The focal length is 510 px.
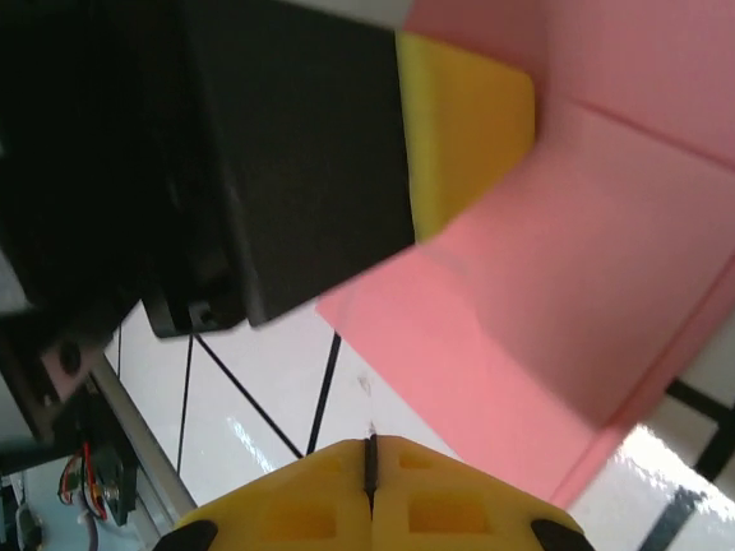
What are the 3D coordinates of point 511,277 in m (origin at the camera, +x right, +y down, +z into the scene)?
(0.033, 0.000, 0.117)

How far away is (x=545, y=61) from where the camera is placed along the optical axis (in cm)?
10.6

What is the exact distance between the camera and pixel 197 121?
7.5 centimetres

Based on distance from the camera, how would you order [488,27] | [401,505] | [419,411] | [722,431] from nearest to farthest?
[401,505] < [722,431] < [488,27] < [419,411]

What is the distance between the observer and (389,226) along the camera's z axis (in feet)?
0.287

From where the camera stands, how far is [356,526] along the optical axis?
62mm

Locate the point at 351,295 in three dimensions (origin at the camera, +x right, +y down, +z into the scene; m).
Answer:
(-0.005, 0.006, 0.159)

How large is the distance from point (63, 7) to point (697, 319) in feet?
0.377

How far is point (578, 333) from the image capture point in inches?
4.22

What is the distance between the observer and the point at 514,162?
105 mm

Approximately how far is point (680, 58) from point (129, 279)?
0.359 feet

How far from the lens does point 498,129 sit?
97mm

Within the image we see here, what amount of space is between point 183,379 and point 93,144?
211mm

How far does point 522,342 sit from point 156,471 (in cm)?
28.3

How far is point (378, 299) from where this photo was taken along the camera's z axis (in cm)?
15.1

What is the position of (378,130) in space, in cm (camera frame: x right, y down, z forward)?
(0.2, -2.3, 8.1)

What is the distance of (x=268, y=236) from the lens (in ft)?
0.268

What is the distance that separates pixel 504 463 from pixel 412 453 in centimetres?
5.4

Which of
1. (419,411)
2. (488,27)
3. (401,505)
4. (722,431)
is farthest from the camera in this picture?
(419,411)

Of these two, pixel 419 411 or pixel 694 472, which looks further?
pixel 419 411

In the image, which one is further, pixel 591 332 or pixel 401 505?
pixel 591 332

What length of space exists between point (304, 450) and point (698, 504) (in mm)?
131

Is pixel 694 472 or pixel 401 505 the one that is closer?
pixel 401 505
